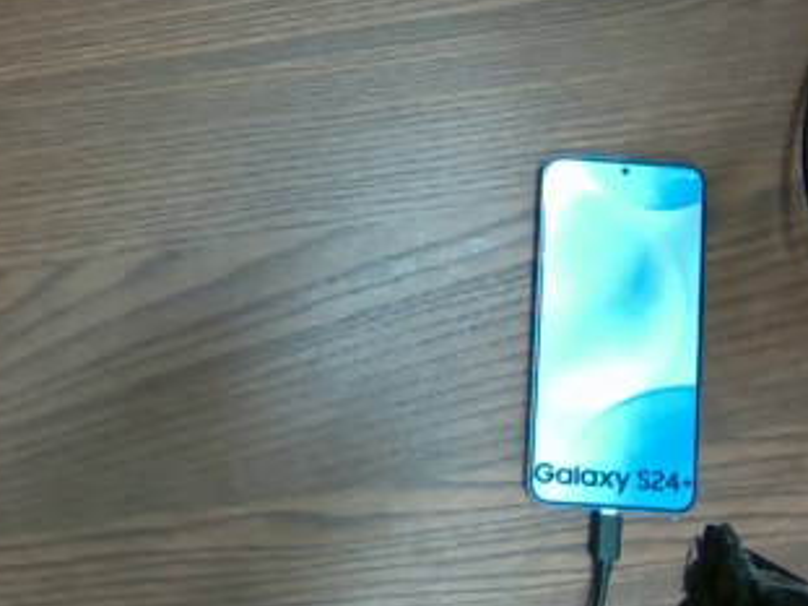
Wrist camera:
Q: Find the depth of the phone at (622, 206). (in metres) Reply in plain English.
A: As far as I can tell, the phone at (622, 206) is 0.39 metres from the camera.
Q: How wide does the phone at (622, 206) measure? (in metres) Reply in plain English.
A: To grasp the phone at (622, 206), the gripper must open about 0.07 metres.
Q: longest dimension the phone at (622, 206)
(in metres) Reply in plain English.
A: The estimated length of the phone at (622, 206) is 0.16 metres.
